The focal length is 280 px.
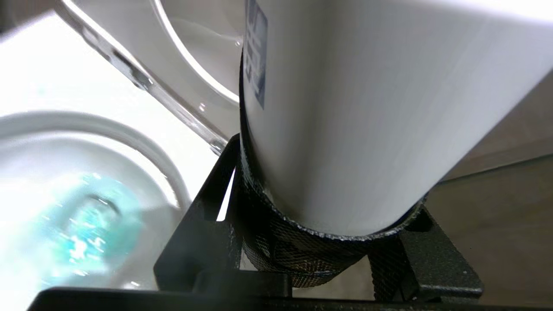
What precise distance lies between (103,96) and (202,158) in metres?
0.154

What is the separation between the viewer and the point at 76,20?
0.355 metres

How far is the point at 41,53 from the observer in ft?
1.137

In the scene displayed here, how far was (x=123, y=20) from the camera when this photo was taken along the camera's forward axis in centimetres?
32.2

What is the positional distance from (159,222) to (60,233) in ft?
0.501

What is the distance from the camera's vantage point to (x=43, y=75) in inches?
13.38

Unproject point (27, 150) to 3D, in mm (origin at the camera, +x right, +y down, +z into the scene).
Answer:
(-325, -5, 355)

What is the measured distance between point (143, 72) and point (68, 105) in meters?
0.099

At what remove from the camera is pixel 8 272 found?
374 mm

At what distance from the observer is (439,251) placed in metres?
0.076

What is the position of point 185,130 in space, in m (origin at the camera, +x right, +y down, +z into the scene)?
(-0.138, -0.037, 0.412)

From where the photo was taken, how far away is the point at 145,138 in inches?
15.10

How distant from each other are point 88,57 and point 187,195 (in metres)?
0.231

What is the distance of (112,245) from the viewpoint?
1.547ft

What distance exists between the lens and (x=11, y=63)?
1.076 ft

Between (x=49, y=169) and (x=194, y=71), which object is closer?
(x=194, y=71)

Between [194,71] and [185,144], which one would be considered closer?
[194,71]

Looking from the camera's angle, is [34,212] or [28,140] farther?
[34,212]

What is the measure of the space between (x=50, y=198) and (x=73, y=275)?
0.407 feet

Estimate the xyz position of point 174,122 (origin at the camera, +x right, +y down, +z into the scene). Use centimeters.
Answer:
(-15.3, -4.9, 40.7)

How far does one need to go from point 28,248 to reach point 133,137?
0.228 meters
